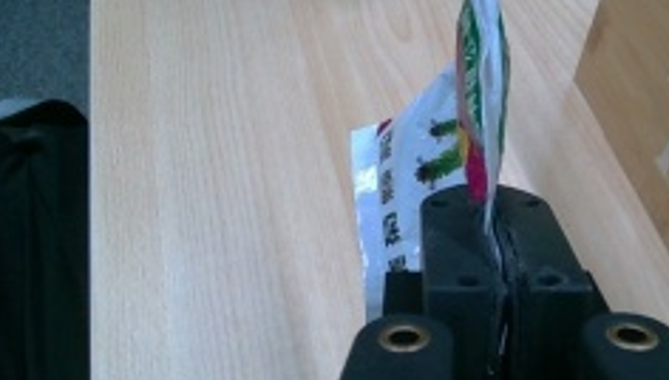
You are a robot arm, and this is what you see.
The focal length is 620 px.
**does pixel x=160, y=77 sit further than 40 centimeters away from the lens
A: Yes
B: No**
B

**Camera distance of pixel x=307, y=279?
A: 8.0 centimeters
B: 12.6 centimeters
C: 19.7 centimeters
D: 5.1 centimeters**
C

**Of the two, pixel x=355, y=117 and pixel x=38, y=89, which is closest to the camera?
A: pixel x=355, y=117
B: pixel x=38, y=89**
A

